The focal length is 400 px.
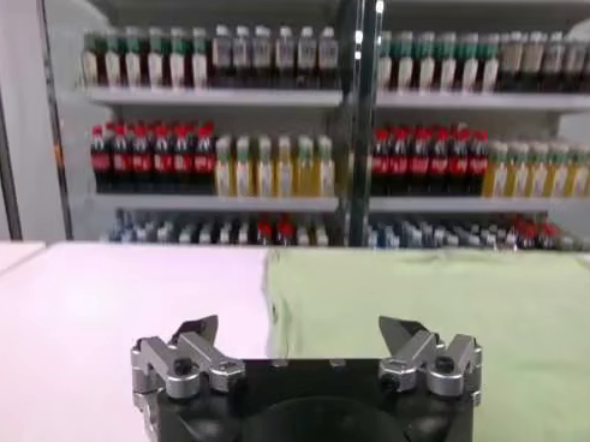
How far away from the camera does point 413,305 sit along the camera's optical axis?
444 mm

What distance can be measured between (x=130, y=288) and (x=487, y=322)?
0.395m

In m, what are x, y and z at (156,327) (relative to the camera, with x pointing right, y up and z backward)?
(-0.138, -0.106, -0.386)

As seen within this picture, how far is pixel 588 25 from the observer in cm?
145.3

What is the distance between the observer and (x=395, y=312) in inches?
16.88

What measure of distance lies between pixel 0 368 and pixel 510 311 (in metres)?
0.501

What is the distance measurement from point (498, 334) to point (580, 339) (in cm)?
8.0

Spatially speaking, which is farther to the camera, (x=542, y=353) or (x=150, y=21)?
(x=150, y=21)

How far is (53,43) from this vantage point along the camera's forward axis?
1267 mm

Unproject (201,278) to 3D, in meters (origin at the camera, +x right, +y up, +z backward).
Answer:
(-0.116, -0.070, -0.483)

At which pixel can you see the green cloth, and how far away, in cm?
(470, 324), 41.4 cm

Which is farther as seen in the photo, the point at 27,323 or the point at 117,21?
the point at 117,21

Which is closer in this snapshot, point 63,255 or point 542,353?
point 542,353

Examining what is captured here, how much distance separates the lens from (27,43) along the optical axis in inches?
70.03

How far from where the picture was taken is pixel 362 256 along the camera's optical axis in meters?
0.557

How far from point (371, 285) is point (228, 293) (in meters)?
0.172

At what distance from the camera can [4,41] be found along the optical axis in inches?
69.67

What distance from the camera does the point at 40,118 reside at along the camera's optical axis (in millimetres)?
1885
